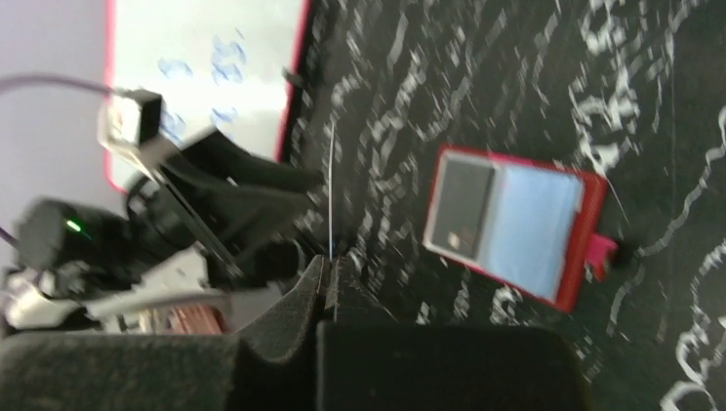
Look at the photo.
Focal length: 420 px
1. how far away is the surface at (65, 221) from the surface at (102, 260)
A: 3.1 cm B: 5.1 cm
B: 5.1 cm
2. Tell me the distance from the viewpoint to the surface at (65, 221).
A: 58.4 cm B: 208.7 cm C: 30.9 cm D: 110.4 cm
C: 30.9 cm
3. Checking: how far is the surface at (102, 260) from my camera right now?
A: 176.3 cm B: 102.5 cm C: 59.5 cm D: 34.6 cm
D: 34.6 cm
4. How far is the surface at (406, 229) to the surface at (368, 174)?
A: 15.1 cm B: 23.8 cm C: 9.5 cm D: 37.7 cm
C: 9.5 cm
